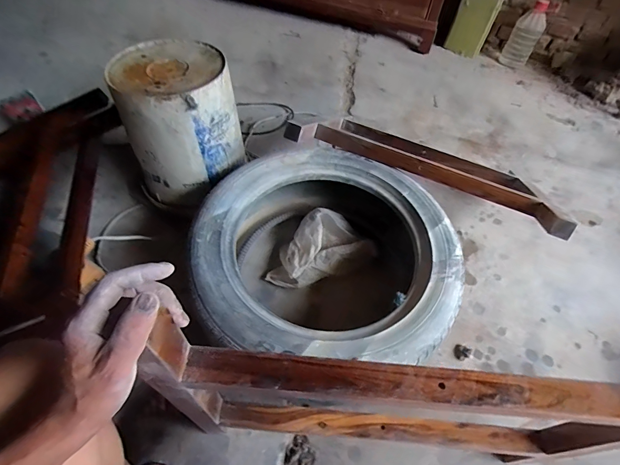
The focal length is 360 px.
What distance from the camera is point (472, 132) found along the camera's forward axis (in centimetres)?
130.1

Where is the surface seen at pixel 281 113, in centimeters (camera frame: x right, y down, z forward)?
(-10.4, -42.4, 128.8)

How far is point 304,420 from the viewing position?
625 mm

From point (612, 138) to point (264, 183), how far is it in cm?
136.0

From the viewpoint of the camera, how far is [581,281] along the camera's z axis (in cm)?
99.0

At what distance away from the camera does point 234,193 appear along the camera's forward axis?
82.7cm

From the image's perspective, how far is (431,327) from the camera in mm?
673

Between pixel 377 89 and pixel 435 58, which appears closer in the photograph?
pixel 377 89

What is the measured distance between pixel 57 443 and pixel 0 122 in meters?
1.686

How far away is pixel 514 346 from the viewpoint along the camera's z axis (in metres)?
0.870

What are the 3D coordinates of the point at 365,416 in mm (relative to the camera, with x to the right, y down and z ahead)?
(98, 324, 633)

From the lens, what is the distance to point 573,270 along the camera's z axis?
1.004 metres

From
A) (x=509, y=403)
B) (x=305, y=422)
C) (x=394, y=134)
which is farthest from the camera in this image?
(x=394, y=134)

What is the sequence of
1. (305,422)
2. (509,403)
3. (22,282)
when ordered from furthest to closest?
1. (22,282)
2. (305,422)
3. (509,403)

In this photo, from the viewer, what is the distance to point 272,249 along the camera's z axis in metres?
0.977

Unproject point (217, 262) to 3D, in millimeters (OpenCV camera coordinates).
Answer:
(-184, 59, 718)

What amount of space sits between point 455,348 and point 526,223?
482 mm

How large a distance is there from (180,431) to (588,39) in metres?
2.006

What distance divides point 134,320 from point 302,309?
0.638 metres

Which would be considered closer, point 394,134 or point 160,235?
point 160,235

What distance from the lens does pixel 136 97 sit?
2.471 ft

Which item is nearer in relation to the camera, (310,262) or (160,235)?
(310,262)

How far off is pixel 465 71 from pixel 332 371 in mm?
1528
